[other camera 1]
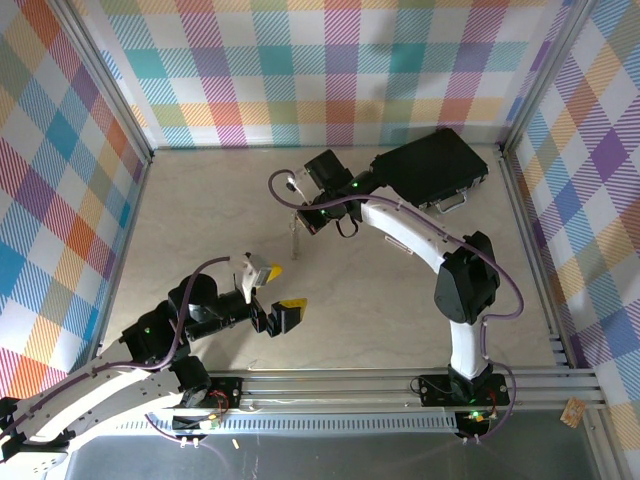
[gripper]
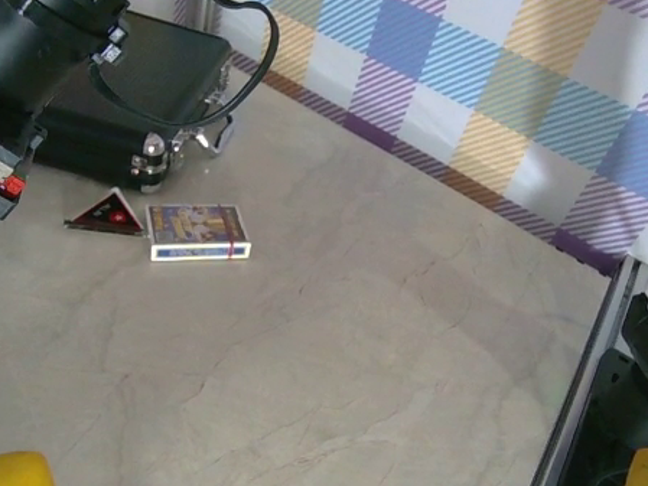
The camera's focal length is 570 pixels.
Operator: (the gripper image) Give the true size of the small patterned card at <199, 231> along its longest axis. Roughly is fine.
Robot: around 9 centimetres
